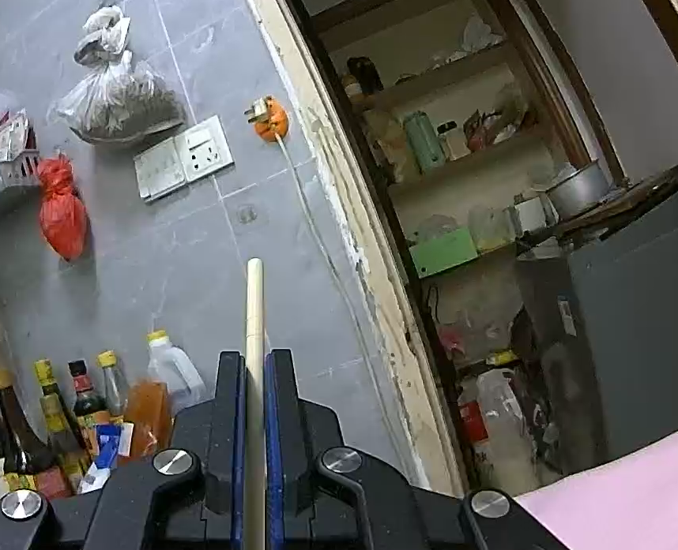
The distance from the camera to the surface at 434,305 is 76.4 in.
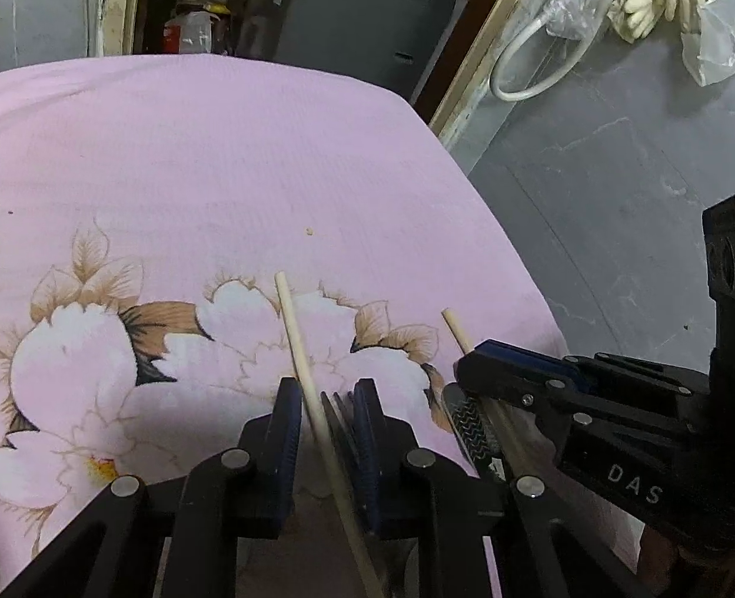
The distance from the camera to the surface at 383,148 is 10.1 in.
